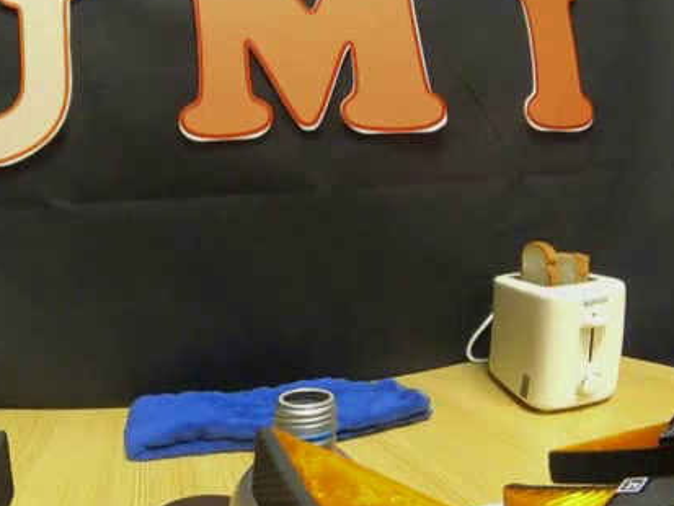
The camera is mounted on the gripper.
How far off is the point at x=322, y=59 from whoever took this picture?
approx. 614 millimetres
Out of the point at x=224, y=399 and the point at x=477, y=160, which is closer in?
the point at x=224, y=399
Estimate how far from the lens the point at x=172, y=245 is.
approx. 583 millimetres
Where along the depth axis is the point at x=346, y=92, counting from the camera?
approx. 630 millimetres
